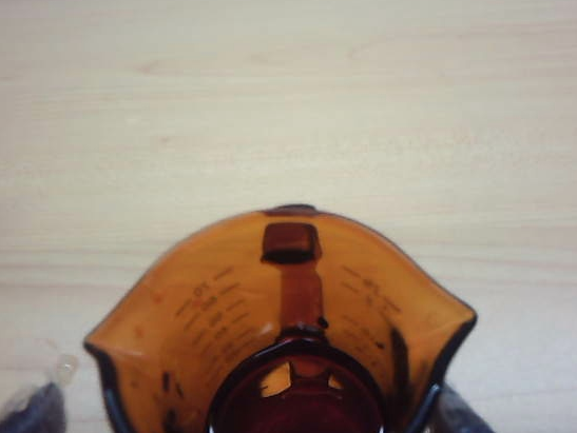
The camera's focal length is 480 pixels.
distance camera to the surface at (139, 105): 27 centimeters
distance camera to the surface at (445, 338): 8 centimeters
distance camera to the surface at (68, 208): 21 centimeters
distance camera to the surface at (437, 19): 31 centimeters
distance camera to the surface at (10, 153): 25 centimeters
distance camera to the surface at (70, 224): 20 centimeters
